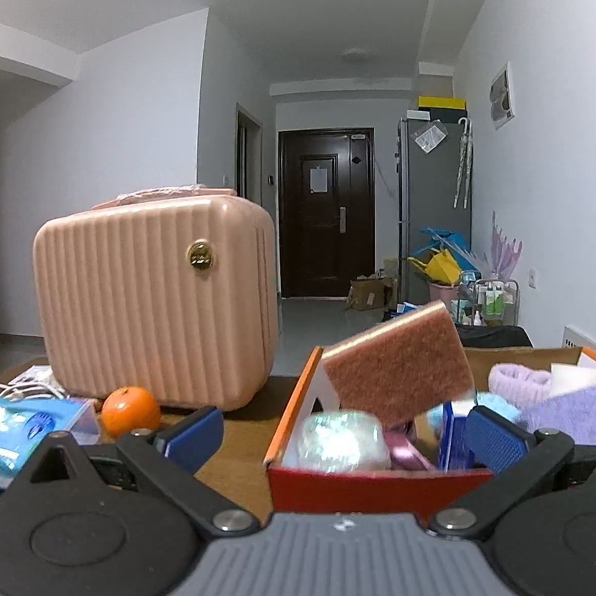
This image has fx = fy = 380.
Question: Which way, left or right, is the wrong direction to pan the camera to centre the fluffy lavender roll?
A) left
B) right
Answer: A) left

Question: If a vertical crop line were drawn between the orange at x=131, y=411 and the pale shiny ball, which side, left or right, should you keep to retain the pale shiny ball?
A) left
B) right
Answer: B) right

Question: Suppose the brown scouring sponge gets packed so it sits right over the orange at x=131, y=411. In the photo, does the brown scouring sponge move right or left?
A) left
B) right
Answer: A) left

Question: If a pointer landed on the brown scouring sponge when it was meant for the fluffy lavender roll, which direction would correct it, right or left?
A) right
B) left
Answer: A) right

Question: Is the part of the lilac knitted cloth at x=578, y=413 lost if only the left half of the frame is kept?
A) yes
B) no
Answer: A) yes

